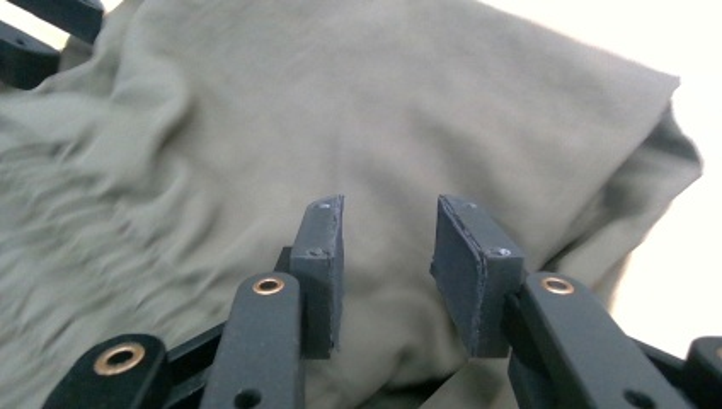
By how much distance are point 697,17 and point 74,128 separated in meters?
0.327

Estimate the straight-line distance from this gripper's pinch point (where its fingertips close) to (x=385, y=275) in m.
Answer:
0.019

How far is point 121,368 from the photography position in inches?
2.09

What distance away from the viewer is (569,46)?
0.553 ft

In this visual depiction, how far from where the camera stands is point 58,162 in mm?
180

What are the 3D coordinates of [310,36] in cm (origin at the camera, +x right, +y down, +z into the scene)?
(-2.6, -8.9, 19.6)

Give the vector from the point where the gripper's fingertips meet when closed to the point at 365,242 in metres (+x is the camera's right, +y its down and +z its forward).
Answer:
(-0.007, 0.007, 0.017)

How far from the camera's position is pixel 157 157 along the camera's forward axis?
175 mm

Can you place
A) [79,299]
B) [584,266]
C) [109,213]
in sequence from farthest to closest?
[109,213], [79,299], [584,266]

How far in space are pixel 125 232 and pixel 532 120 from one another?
7.10 inches

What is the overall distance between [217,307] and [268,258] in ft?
0.076

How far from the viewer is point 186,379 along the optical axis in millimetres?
63

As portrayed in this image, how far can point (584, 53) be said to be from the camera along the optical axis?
166 millimetres

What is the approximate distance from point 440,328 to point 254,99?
0.142 metres

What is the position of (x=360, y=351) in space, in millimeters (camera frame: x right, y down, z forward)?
(0, 40, 100)

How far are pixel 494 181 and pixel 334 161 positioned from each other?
0.067 m

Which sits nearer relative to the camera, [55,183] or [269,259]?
[269,259]

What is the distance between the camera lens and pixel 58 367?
11.4cm

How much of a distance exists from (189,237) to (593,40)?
21.7 cm

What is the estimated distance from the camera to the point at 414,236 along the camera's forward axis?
132 millimetres

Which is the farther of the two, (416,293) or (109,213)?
(109,213)

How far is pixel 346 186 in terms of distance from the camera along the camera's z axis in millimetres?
154

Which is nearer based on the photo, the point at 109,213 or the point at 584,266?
the point at 584,266

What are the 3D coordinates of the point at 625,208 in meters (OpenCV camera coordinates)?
(0.090, 0.002, 0.125)

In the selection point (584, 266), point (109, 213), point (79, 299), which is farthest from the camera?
point (109, 213)

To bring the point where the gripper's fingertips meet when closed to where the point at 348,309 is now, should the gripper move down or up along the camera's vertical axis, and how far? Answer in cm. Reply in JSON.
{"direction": "down", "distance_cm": 2.5}

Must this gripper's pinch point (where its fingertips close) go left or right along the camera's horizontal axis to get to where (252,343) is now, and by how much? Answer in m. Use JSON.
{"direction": "left", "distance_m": 0.025}
